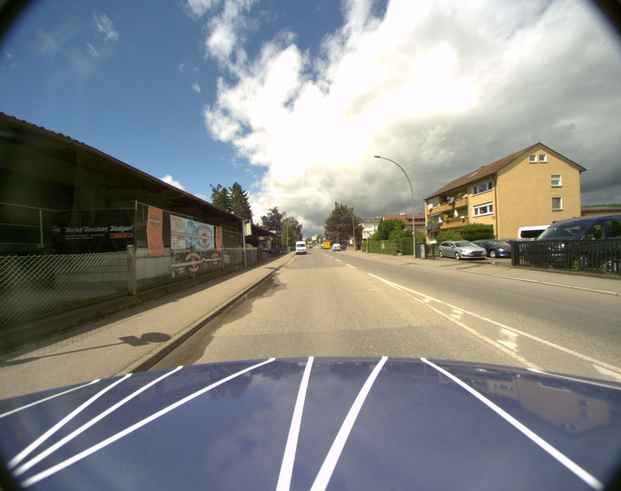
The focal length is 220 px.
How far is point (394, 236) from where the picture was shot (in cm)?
2571

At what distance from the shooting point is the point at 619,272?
7.49 metres

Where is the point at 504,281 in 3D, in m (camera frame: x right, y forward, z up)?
(8.12, 9.17, -1.39)

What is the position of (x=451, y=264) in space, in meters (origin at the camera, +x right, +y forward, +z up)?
(9.66, 15.05, -1.15)

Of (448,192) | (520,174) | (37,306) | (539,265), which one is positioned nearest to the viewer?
(37,306)

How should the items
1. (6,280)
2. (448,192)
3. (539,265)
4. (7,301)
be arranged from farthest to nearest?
(448,192)
(539,265)
(6,280)
(7,301)

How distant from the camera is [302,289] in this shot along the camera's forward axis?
861cm

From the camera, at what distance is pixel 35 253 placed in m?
6.44

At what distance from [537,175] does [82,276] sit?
128ft

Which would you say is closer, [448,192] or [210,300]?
[210,300]

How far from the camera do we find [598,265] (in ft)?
28.8

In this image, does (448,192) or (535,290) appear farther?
(448,192)

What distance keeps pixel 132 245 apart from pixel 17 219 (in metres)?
4.67

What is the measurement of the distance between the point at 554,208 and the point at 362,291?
32534mm

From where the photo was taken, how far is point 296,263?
22.4 metres

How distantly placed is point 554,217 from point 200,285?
3689cm

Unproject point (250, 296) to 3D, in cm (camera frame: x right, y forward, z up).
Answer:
(-220, 786, -174)

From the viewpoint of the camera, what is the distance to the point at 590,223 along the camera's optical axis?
32.8 ft

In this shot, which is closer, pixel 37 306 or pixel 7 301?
pixel 37 306

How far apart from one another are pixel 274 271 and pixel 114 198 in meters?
9.21

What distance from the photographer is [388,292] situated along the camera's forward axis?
725cm

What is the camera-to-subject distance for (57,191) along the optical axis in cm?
878

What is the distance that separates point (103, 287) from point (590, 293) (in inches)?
588
